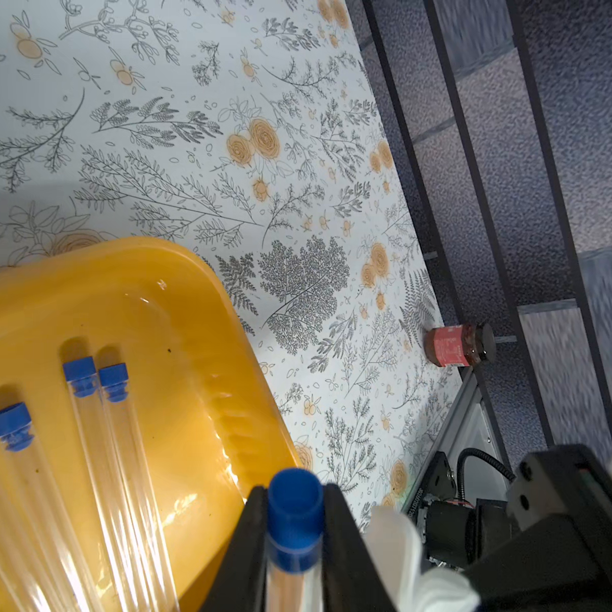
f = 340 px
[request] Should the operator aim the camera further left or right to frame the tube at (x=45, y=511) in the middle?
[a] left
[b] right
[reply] [a]
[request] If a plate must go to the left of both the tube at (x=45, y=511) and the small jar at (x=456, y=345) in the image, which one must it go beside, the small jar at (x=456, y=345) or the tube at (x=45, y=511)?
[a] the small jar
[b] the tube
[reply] [b]
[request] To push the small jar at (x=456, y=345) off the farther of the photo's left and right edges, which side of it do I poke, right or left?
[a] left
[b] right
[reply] [b]
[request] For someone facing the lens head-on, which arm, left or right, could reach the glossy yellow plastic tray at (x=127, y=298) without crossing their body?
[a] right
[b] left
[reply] [a]
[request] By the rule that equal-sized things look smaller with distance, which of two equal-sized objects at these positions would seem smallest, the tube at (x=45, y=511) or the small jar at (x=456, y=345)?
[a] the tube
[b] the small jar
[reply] [b]
